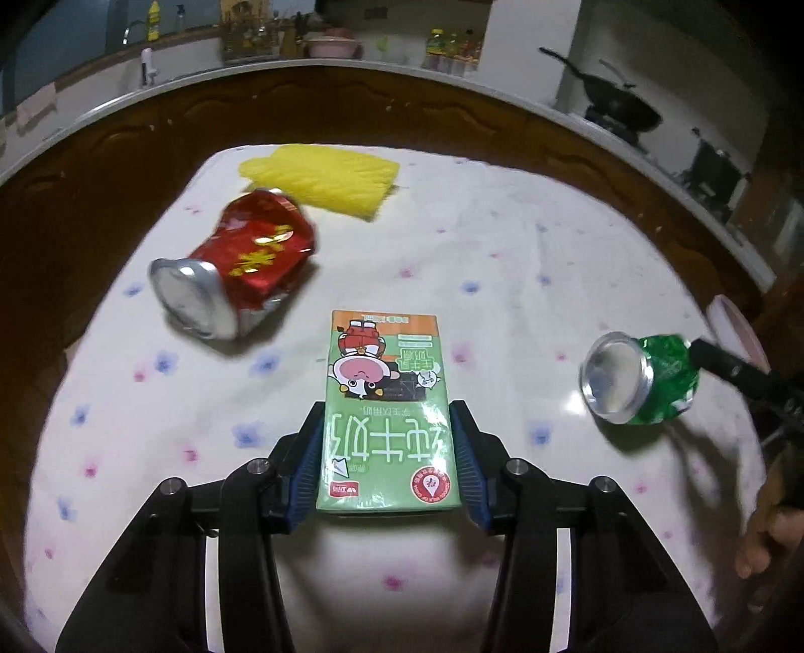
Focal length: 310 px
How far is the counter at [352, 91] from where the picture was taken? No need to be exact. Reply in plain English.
From the viewpoint of this photo, the counter at [352, 91] is 958 mm away.

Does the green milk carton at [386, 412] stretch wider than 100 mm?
no

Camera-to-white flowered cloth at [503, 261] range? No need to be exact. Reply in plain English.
In camera coordinates, the white flowered cloth at [503, 261] has a depth of 238 mm.

